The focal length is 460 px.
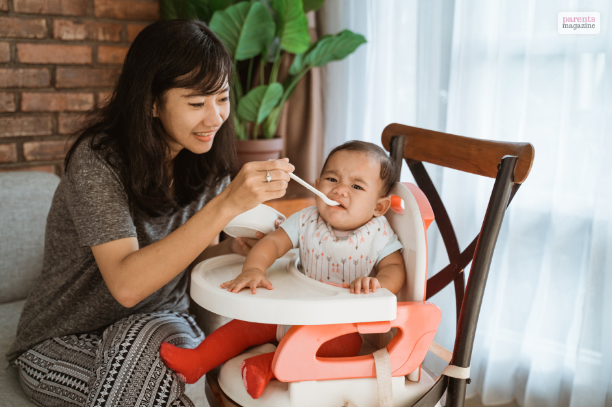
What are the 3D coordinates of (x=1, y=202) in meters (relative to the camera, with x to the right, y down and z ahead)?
(-0.96, 0.00, 1.47)

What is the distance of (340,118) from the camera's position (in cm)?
200

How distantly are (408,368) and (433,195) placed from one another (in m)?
0.47

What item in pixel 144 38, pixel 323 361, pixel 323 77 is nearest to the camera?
pixel 323 361

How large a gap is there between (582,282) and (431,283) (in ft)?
1.60

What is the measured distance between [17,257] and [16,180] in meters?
0.25

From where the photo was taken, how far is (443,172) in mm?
1583

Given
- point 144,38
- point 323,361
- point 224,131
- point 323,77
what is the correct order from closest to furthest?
point 323,361 < point 144,38 < point 224,131 < point 323,77

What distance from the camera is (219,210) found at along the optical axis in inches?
34.3

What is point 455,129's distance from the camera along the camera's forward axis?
4.92ft

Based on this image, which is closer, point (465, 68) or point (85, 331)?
point (85, 331)

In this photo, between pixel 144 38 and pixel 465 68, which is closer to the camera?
pixel 144 38

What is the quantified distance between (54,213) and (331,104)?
48.6 inches

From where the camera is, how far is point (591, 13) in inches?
46.9

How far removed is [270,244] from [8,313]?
39.0 inches

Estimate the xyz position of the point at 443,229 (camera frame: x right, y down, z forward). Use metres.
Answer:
(0.33, 0.06, 1.12)

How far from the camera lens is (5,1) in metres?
1.76

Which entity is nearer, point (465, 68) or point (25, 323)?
point (25, 323)

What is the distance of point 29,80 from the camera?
186 centimetres

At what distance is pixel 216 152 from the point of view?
1240mm

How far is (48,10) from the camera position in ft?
6.07

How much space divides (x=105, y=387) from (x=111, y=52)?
1590mm

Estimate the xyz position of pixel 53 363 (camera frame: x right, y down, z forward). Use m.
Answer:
(-0.57, 0.36, 1.04)
